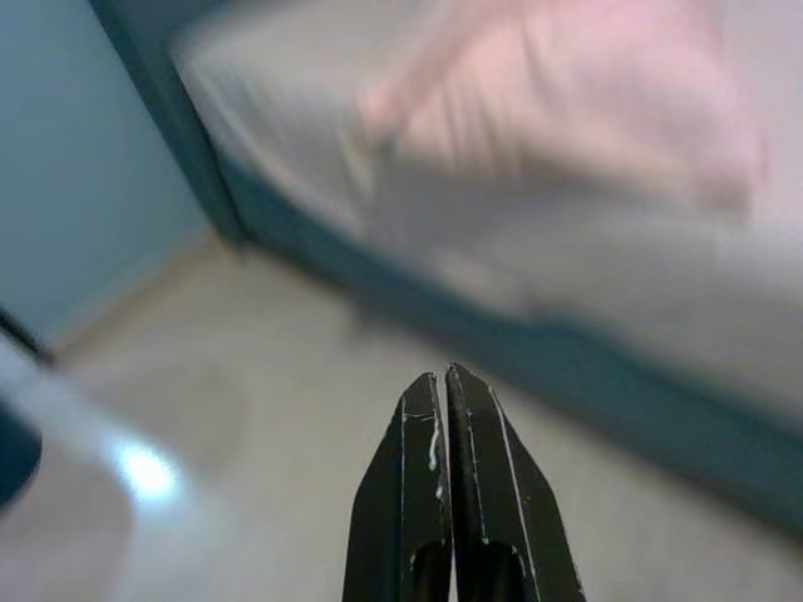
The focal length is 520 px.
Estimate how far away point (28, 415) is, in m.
0.914
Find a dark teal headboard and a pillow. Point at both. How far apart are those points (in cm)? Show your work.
Dark teal headboard: at (146, 63), depth: about 83.9 cm
Pillow: at (606, 90), depth: about 45.5 cm
Difference across the image: about 64.0 cm
Depth difference = 83.9 - 45.5 = 38.4 cm
Distance = sqrt(difference across the image^2 + depth difference^2) = sqrt(64.0^2 + 38.4^2) = 74.6 cm
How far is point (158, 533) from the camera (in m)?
0.785
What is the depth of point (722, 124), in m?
0.440
